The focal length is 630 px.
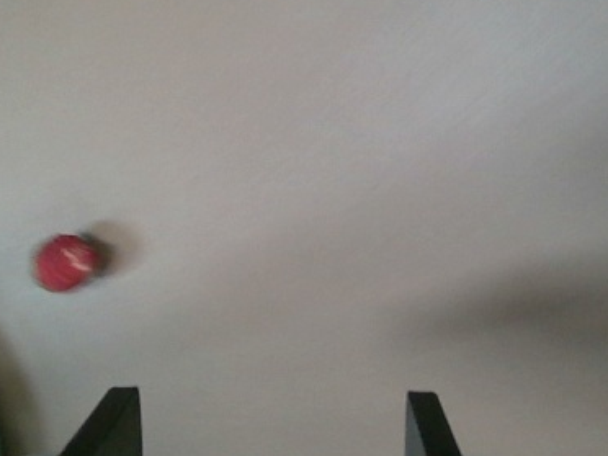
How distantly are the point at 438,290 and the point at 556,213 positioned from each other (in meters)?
0.056

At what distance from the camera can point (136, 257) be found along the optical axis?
0.336m

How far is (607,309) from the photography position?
0.721ft

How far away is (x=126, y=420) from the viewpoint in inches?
5.76

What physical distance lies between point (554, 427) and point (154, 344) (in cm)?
20.4

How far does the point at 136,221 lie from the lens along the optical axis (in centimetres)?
33.0

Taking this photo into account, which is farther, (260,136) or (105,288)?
(105,288)

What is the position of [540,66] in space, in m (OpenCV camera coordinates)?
(0.081, -0.055, 0.211)

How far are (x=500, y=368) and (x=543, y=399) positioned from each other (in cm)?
1.9

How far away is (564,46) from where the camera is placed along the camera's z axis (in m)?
0.206

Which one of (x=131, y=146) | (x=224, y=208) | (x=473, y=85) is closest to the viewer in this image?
(x=473, y=85)

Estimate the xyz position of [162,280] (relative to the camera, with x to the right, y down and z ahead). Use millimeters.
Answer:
(-73, 27, 330)

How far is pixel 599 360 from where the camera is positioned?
8.89 inches

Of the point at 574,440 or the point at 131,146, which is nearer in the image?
the point at 574,440

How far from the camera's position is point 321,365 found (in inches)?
11.44

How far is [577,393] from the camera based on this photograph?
0.764 feet

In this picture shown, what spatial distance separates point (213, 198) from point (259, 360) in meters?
0.081

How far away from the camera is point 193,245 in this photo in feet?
1.028

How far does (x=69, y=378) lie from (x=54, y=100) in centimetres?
16.8

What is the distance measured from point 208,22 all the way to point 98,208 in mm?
124

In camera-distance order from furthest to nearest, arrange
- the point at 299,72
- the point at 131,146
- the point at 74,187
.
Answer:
the point at 74,187 → the point at 131,146 → the point at 299,72

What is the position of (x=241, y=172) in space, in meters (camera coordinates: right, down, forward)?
(-0.028, -0.026, 0.288)
